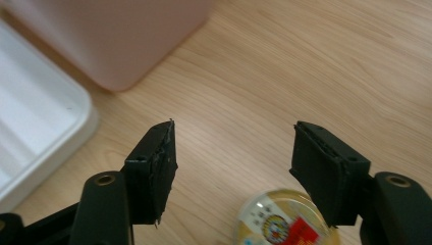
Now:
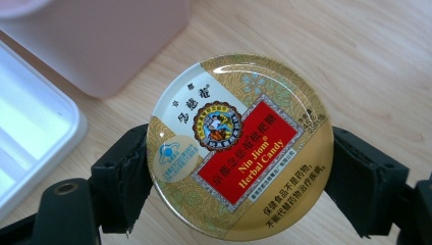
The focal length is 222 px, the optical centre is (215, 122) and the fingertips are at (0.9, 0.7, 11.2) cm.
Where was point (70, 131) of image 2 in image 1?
[77, 123]
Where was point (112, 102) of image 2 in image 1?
[126, 96]
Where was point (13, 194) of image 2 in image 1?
[9, 191]
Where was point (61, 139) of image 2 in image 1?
[66, 132]
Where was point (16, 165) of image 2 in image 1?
[11, 159]
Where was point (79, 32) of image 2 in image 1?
out of view
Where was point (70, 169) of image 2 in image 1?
[76, 170]
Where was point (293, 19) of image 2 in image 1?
[319, 13]
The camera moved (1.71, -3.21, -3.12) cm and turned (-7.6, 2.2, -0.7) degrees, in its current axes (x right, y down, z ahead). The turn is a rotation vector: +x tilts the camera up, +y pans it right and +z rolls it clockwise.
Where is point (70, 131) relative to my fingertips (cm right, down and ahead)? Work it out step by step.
Match in image 1: (77, 123)
Lens distortion: small
Corrected for the turn = (77, 123) rotated by (7.6, -2.2, 0.7) degrees = (64, 91)
Disparity in y = 91 - 131 = -40 px
Pixels from centre = 91 - 122 = -31 px
Depth = (focal length * move down - pixels from centre * move ahead) / disparity = (222 * (-3.21) - (-31) * (-3.12)) / (-40) = (-712.62 - 96.72) / (-40) = -809.34 / (-40) = 20.2 cm
Right of the camera = (x - centre x) * depth / focal length = (70 - 215) * 20.2 / 222 = -13.2 cm
Down from the camera = (y - centre y) * depth / focal length = (131 - 122) * 20.2 / 222 = 0.8 cm
From the fingertips = (right, down, depth) - fingertips = (-13.2, 0.8, 20.2) - (0.9, 0.7, 11.2) = (-14.1, 0.1, 9.0) cm
Is that point where the fingertips would close? no
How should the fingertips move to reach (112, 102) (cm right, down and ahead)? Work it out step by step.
Match in image 1: (126, 96)
Lens distortion: small
Corrected for the turn = (126, 96) rotated by (7.6, -2.2, 0.7) degrees = (114, 64)
Disparity in y = 64 - 102 = -38 px
Pixels from centre = 64 - 122 = -58 px
Depth = (focal length * move down - pixels from centre * move ahead) / disparity = (222 * (-3.21) - (-58) * (-3.12)) / (-38) = (-712.62 - 180.96) / (-38) = -893.58 / (-38) = 23.5 cm
Right of the camera = (x - centre x) * depth / focal length = (112 - 215) * 23.5 / 222 = -10.9 cm
Down from the camera = (y - centre y) * depth / focal length = (102 - 122) * 23.5 / 222 = -2.1 cm
From the fingertips = (right, down, depth) - fingertips = (-10.9, -2.1, 23.5) - (0.9, 0.7, 11.2) = (-11.8, -2.8, 12.3) cm
Is that point where the fingertips would close? no
